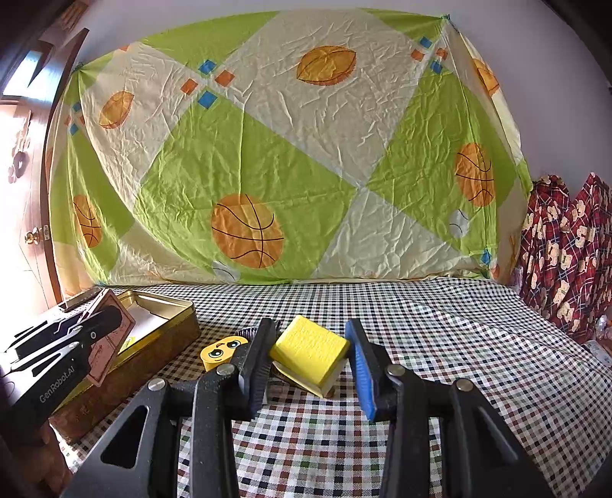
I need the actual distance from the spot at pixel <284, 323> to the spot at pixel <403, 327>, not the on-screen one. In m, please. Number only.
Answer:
0.189
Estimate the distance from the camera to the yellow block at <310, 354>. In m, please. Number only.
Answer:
0.094
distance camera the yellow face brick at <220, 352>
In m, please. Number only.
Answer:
0.239
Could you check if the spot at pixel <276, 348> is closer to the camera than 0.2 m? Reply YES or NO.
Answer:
YES.
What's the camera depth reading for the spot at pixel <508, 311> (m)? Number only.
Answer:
0.320
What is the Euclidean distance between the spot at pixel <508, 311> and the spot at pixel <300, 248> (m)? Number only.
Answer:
0.445
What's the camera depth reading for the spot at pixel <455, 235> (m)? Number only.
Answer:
0.473
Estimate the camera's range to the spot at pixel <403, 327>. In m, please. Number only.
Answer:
0.334
